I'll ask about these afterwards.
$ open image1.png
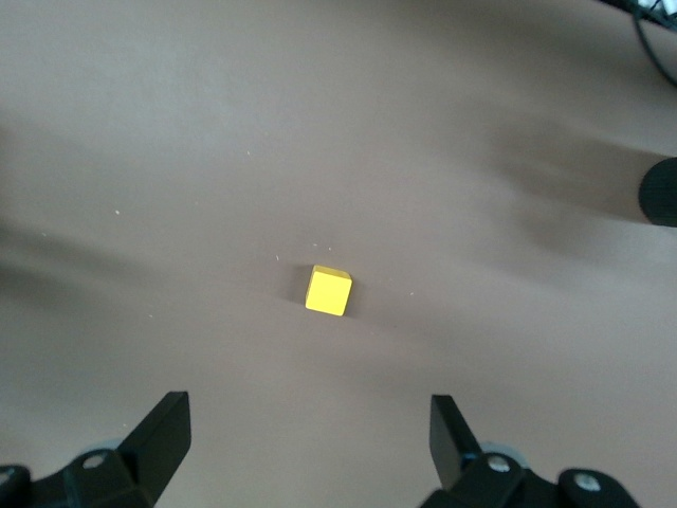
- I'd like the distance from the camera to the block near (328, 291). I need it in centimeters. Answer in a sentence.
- The camera is 52.0 cm from the block near (328, 291).
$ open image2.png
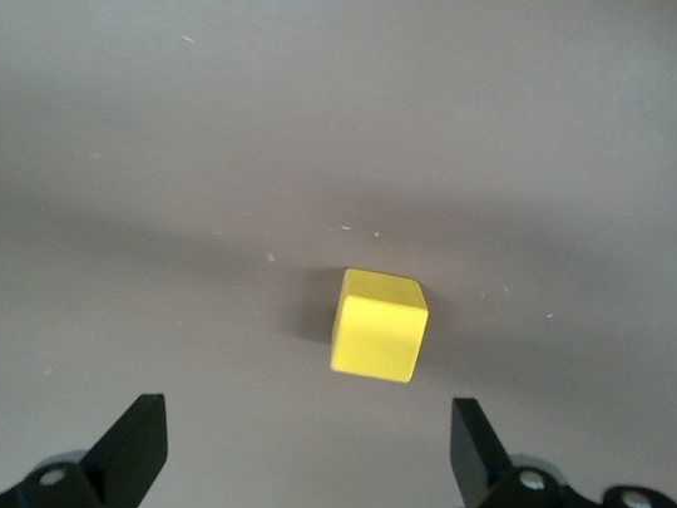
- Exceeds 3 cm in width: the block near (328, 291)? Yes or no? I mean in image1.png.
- Yes.
